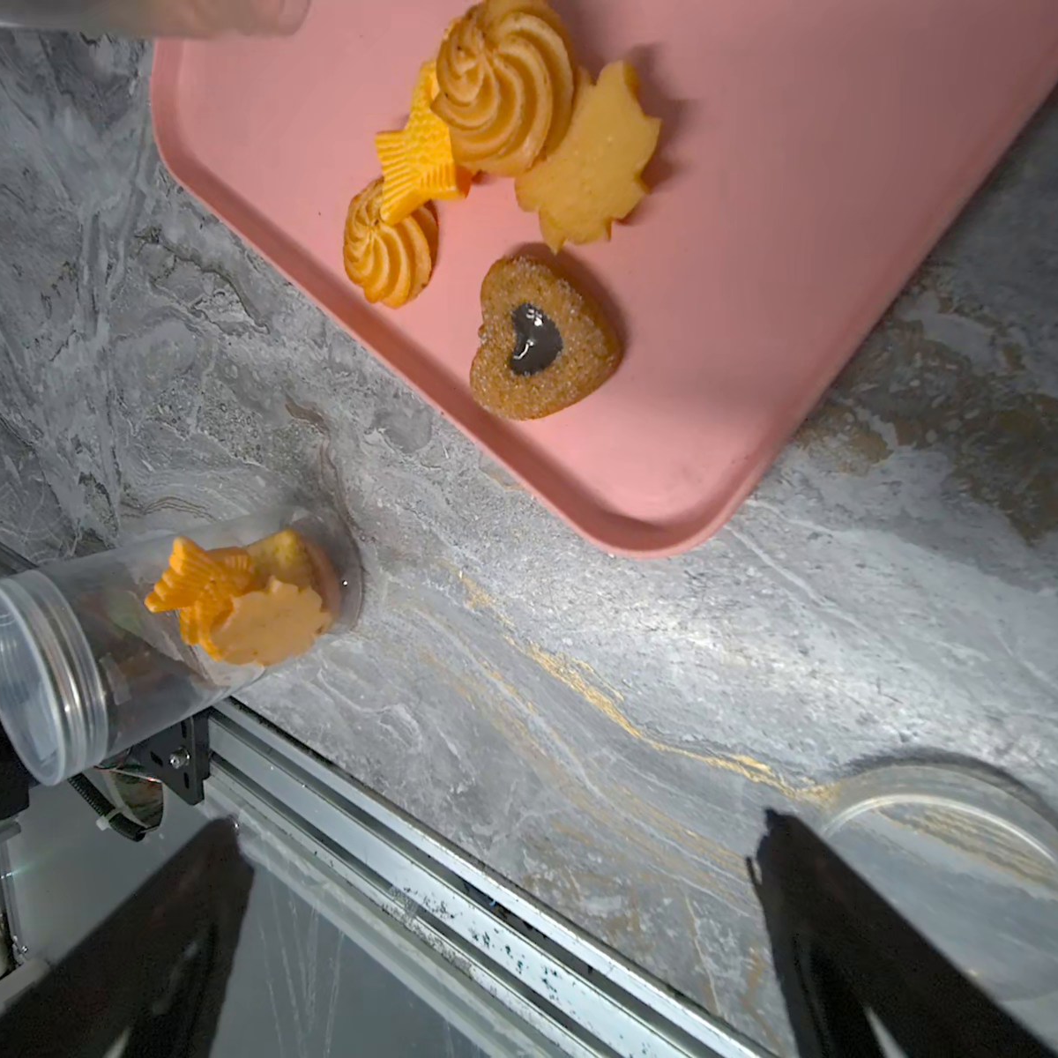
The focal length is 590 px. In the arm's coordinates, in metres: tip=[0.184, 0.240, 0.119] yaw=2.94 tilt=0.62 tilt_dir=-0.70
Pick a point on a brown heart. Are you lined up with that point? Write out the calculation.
Brown heart: pixel (548, 339)
Where the gripper would land if it went straight down: (697, 631)
Error right in the image ≈ -0.046 m
Error up in the image ≈ 0.085 m
Image right, in the arm's axes = (cos(yaw), sin(yaw)) = (cos(2.94), sin(2.94)) = (-0.980, 0.200)
Image up, in the arm's axes = (-sin(yaw), cos(yaw)) = (-0.200, -0.980)
Move = error right × image right + error up × image up = -0.046 × (-0.980, 0.200) + 0.085 × (-0.200, -0.980) = (0.028, -0.092) m
Goal = tip + move = (0.184, 0.240) + (0.028, -0.092) = (0.212, 0.148) m
Length of the move = √(0.028² + (-0.092)²) = 0.096 m
Lined up (within 0.02 m)? 0.096 ≥ 0.02, so no
